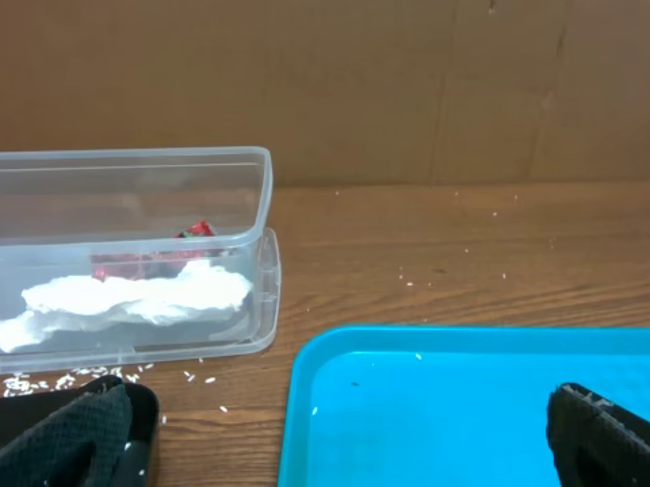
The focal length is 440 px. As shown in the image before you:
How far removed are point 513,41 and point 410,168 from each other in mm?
202

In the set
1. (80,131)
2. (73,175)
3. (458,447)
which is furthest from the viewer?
(80,131)

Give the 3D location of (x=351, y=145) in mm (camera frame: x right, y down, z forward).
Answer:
(36, -133, 595)

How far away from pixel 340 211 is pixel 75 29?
1.215 ft

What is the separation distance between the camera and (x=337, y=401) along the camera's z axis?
29.8cm

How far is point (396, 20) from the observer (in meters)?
0.516

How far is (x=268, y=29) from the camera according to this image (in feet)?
1.695

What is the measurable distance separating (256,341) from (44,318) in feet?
0.501

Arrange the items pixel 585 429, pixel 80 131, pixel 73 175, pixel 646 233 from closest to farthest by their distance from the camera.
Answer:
pixel 585 429 < pixel 73 175 < pixel 646 233 < pixel 80 131

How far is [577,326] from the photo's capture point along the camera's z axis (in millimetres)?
364

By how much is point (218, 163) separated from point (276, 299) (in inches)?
5.78

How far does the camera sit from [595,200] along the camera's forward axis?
1.915 ft

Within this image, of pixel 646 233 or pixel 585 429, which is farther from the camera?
pixel 646 233

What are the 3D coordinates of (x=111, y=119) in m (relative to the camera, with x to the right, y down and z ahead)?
(-0.269, -0.157, 0.565)

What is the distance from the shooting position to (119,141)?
580 mm

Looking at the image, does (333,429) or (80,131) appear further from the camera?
(80,131)

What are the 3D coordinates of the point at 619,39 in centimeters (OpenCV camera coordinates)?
(37.4, -25.9, 53.8)

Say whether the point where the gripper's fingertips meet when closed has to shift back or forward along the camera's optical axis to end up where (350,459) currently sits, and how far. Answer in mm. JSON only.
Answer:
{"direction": "forward", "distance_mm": 165}

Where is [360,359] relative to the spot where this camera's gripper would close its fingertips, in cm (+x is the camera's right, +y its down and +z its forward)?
(2.4, 5.3, 23.5)

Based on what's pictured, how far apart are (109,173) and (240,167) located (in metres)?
0.125

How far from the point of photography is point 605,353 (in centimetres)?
32.5

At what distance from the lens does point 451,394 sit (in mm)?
302

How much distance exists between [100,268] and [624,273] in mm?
475

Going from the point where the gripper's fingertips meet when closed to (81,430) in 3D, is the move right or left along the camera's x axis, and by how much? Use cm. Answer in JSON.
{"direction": "left", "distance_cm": 4.6}

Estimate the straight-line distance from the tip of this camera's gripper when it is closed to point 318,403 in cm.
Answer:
21.4

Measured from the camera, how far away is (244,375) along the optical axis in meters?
0.322

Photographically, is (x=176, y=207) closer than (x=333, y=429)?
No
